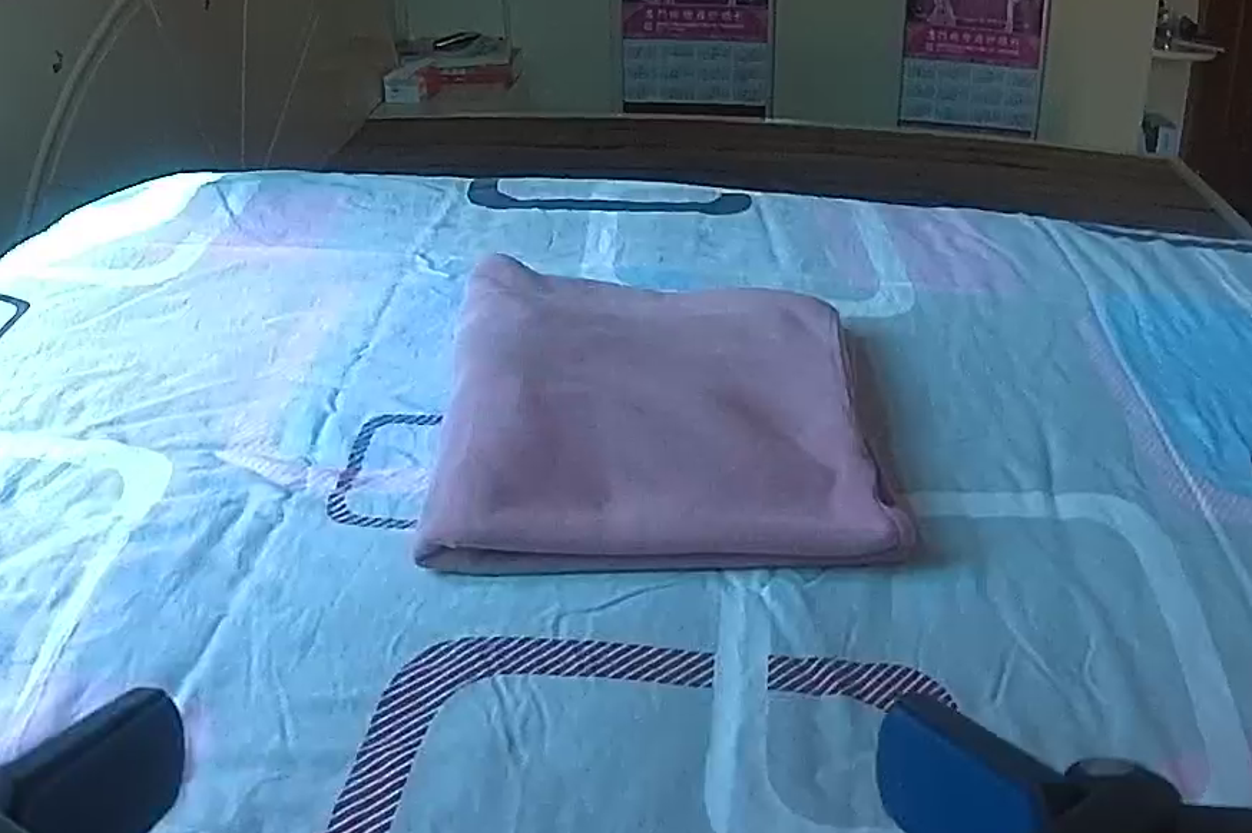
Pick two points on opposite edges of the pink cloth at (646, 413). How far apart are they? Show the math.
Actual size ≈ 23.8 cm
Opposite edges: (443, 413), (870, 413)
Size in pixels = 870 − 443 = 427 px
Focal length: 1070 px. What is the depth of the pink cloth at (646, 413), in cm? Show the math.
Depth = focal length × actual size ÷ size in pixels = 1070 × 23.8 ÷ 427 = 59.6 cm
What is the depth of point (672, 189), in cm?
95.0
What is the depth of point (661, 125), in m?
2.243
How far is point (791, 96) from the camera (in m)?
2.697
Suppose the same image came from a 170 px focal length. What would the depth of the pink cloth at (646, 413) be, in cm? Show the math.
Depth = focal length × actual size ÷ size in pixels = 170 × 23.8 ÷ 427 = 9.5 cm
